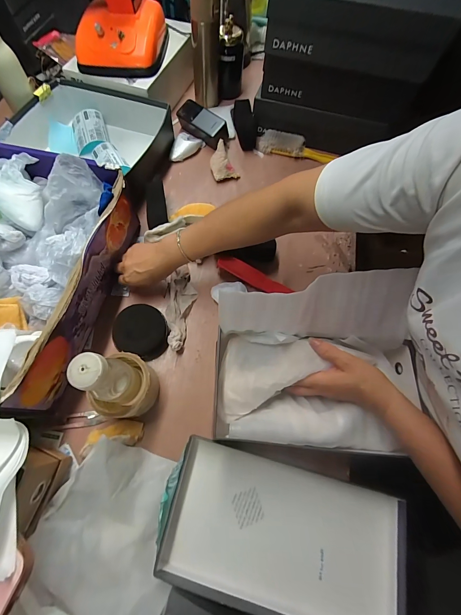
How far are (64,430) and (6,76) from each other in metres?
0.724

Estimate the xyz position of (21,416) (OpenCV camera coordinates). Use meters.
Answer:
(-0.288, 0.148, 0.386)

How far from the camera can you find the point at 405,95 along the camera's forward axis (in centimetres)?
52.9

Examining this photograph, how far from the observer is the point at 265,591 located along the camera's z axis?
400 mm

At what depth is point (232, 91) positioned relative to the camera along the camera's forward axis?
78.3 cm

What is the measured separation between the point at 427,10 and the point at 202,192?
47.3 cm

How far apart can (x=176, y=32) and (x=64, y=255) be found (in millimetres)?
688

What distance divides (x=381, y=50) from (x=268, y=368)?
0.586 m

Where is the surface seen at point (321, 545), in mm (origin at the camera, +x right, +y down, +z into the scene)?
(122, 322, 423)

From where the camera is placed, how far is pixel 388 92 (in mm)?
533

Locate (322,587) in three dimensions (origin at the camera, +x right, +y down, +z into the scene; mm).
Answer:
(117, 361, 406)

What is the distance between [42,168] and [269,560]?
71.6cm

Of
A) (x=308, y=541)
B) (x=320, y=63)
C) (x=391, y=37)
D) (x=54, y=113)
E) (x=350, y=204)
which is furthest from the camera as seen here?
(x=54, y=113)

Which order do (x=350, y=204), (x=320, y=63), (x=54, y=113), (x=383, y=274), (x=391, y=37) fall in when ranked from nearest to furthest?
1. (x=350, y=204)
2. (x=383, y=274)
3. (x=391, y=37)
4. (x=320, y=63)
5. (x=54, y=113)

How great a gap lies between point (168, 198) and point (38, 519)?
1.928ft

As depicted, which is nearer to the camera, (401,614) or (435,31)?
(401,614)

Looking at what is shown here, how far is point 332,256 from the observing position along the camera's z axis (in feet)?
1.916

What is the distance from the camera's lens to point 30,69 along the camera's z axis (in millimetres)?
706

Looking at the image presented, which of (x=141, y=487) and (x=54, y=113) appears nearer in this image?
(x=141, y=487)

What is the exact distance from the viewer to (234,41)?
0.651 metres

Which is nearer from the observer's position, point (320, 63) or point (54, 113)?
point (320, 63)

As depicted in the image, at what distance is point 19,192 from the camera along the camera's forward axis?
44.4 centimetres

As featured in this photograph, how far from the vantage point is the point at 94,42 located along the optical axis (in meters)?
0.560
